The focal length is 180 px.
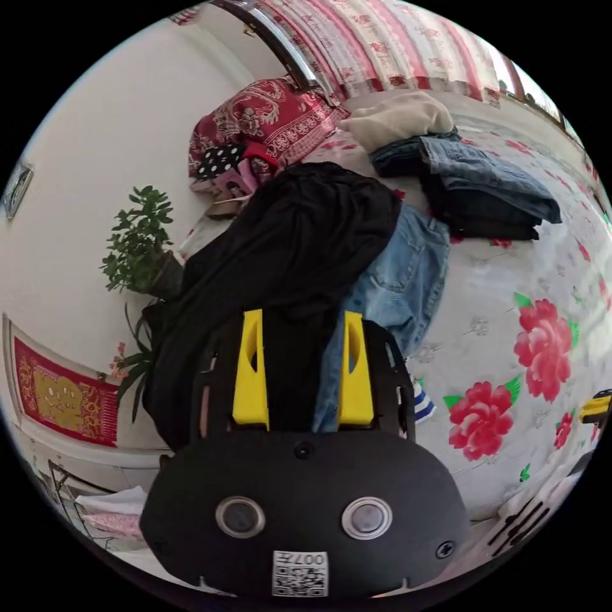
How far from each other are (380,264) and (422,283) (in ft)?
0.336

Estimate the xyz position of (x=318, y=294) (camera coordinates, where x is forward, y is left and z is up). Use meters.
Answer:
(0.245, -0.014, 0.024)

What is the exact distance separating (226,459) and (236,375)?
0.038 metres

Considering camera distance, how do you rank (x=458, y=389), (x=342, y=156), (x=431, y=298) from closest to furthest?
1. (x=458, y=389)
2. (x=431, y=298)
3. (x=342, y=156)

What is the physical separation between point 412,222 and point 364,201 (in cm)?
13.0

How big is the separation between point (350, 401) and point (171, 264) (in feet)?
2.760

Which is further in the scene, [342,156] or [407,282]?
[342,156]

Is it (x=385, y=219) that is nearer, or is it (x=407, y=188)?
(x=385, y=219)

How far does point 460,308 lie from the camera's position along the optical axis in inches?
10.15

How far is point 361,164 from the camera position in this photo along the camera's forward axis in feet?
1.915

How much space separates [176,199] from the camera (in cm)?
86.7

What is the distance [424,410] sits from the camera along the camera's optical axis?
20.4 centimetres

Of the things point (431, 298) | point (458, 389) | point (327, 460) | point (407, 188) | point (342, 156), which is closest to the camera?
point (327, 460)

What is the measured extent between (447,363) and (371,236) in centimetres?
24.0

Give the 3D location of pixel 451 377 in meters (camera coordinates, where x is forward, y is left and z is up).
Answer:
(0.225, -0.234, -0.107)

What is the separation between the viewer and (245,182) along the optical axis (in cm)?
74.4

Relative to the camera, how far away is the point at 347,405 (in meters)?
0.065

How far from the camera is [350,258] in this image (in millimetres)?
246

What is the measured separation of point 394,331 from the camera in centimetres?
26.4

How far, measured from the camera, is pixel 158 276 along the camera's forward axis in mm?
569

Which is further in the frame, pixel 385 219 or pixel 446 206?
pixel 446 206

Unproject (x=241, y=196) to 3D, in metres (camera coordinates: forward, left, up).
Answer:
(0.832, 0.369, 0.634)

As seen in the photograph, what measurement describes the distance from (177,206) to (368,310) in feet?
4.458
